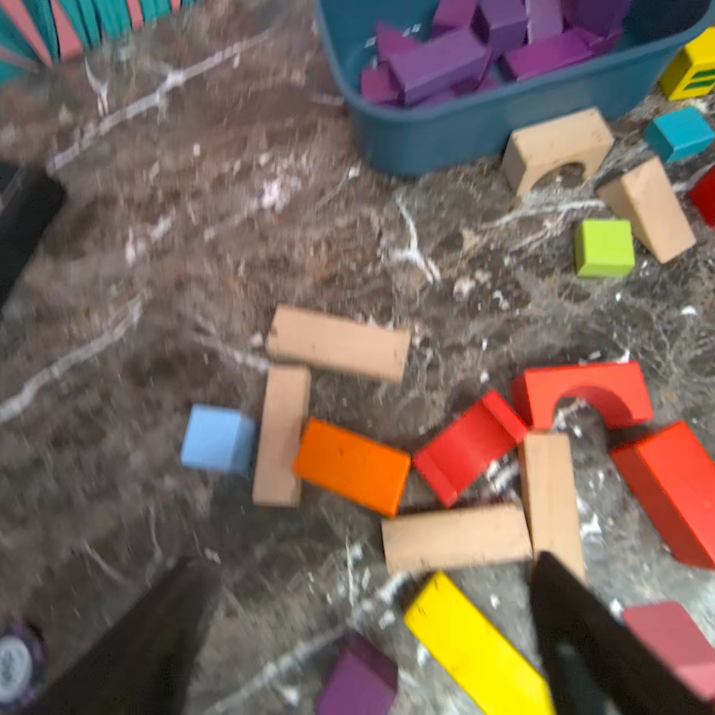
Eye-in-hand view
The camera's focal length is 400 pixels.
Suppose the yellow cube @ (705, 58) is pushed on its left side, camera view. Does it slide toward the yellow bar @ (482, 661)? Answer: No.
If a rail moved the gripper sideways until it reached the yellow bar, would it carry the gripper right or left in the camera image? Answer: Right.
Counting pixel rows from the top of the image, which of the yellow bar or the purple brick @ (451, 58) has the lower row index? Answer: The purple brick.
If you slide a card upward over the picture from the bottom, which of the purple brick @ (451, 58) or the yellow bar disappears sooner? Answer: The yellow bar.
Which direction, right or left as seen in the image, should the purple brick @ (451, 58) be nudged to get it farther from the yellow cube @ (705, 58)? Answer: Left.
